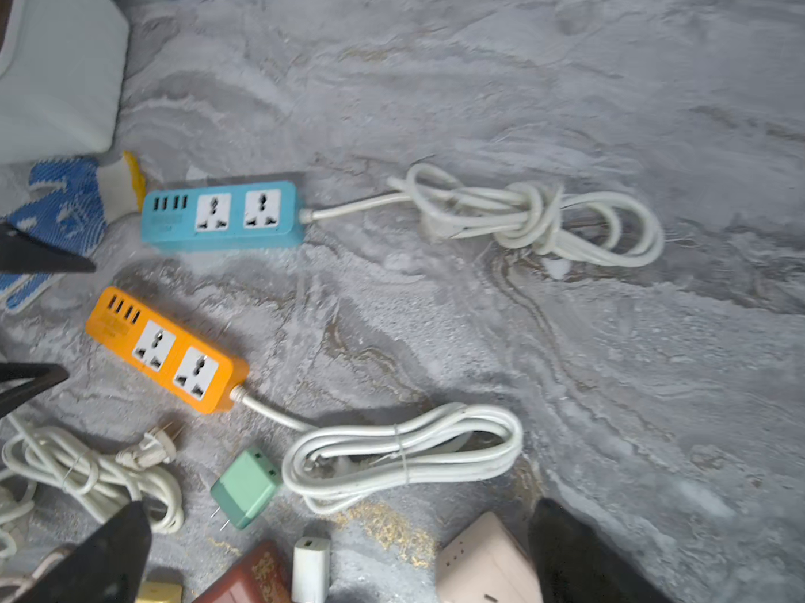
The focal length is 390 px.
the green plug horizontal side vs hand	left
